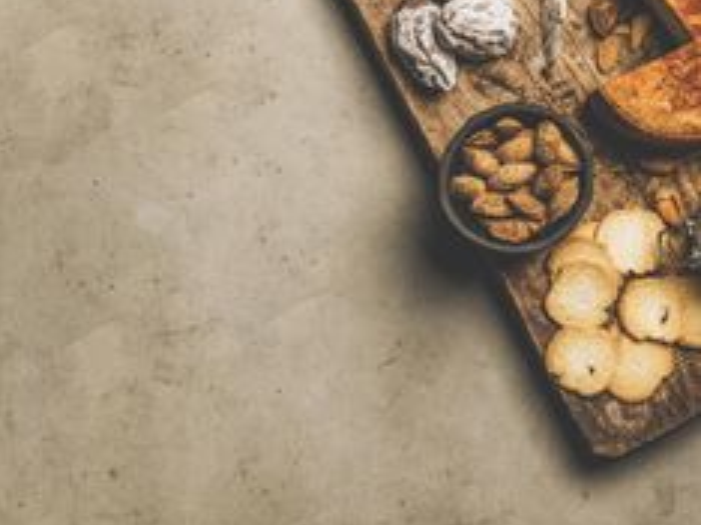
please estimate depth for the small bowl of almonds
Options: 1855 mm | 1177 mm
-> 1177 mm
Before I do anything, I need to know how wide the small bowl of almonds is.
Options: 196 mm | 91 mm
-> 91 mm
